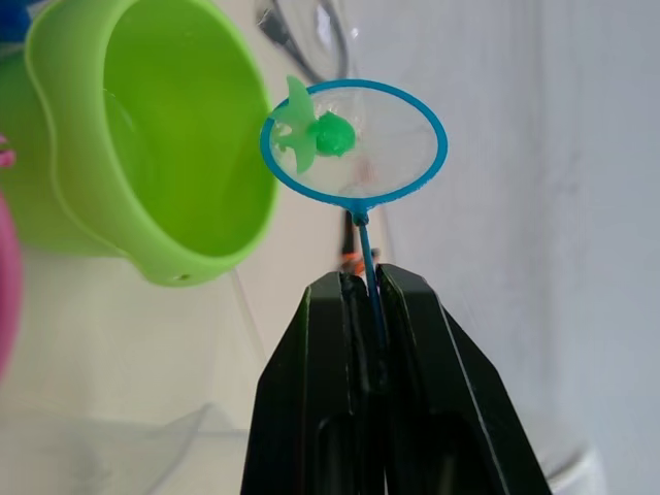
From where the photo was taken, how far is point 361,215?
0.157 metres

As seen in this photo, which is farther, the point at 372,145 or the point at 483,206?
the point at 483,206

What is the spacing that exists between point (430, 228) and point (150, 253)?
534 millimetres

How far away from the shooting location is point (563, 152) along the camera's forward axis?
0.518 m

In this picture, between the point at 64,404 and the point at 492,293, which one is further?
the point at 492,293

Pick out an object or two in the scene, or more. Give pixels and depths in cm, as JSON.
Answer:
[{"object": "green fish", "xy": [321, 135], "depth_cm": 16.8}]

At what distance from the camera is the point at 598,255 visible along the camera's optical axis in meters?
0.553

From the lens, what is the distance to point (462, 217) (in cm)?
60.5

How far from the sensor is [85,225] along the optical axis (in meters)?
0.145

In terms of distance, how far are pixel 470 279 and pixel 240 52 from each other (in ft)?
1.791

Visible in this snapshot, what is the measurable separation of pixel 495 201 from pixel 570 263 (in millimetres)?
140

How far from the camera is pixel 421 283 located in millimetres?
79

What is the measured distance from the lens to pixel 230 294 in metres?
0.300

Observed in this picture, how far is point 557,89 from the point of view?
49.3 centimetres

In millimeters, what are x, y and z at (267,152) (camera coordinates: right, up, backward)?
(-26, 38, -165)

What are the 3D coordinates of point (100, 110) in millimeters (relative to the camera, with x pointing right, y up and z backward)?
(-75, 44, -129)

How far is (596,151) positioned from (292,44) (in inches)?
15.74
